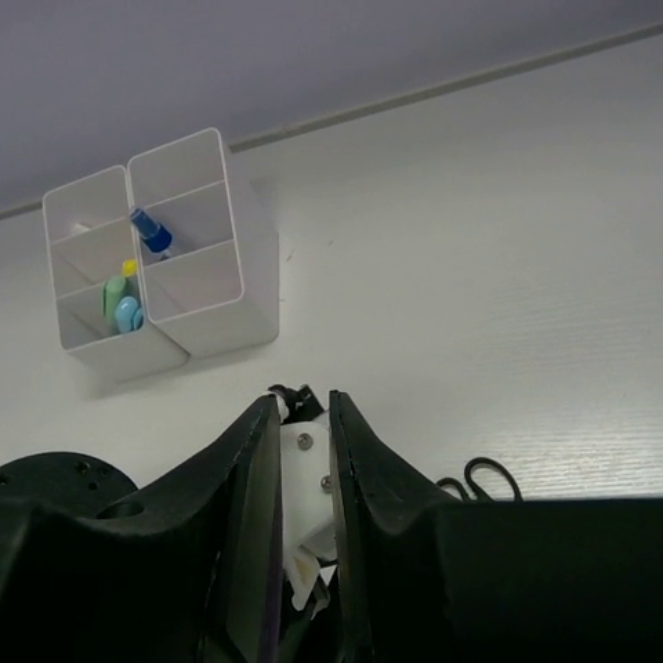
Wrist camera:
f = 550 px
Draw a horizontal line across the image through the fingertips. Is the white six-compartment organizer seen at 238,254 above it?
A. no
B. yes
B
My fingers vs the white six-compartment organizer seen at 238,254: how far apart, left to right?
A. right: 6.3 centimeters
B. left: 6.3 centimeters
B
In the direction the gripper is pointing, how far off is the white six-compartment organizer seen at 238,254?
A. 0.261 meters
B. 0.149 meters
A
